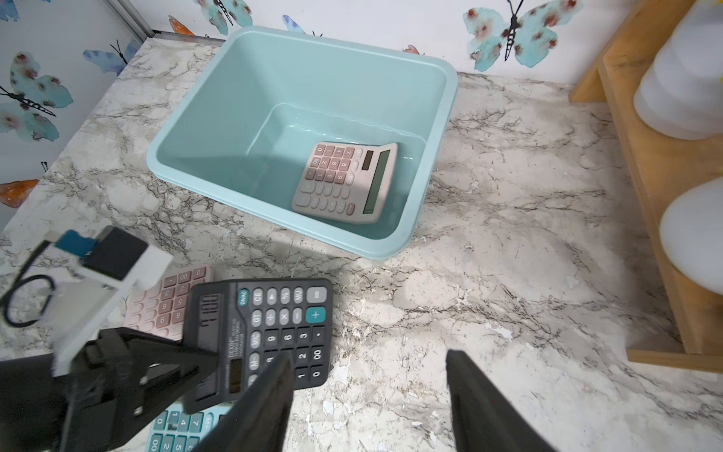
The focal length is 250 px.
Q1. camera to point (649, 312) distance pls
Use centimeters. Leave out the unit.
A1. 29.5

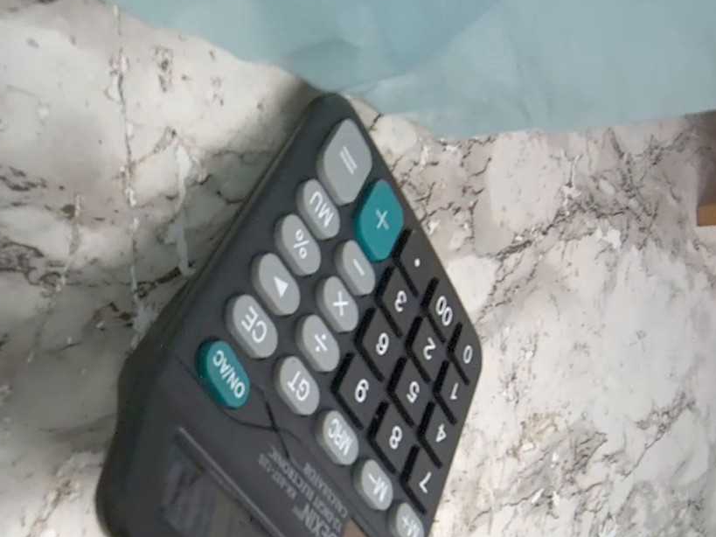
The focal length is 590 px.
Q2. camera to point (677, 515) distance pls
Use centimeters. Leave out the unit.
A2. 45.6

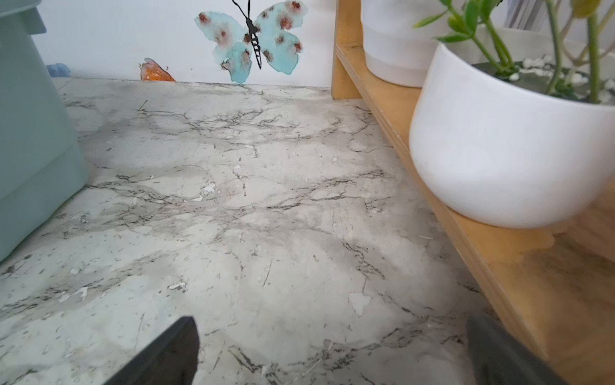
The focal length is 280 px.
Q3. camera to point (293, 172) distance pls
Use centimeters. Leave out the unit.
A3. 28.5

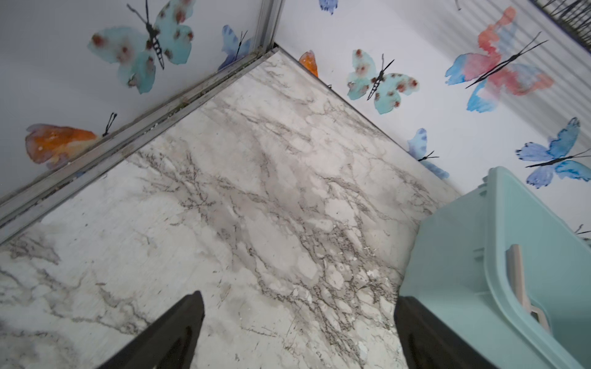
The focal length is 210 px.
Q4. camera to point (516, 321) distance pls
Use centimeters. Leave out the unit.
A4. 16.5

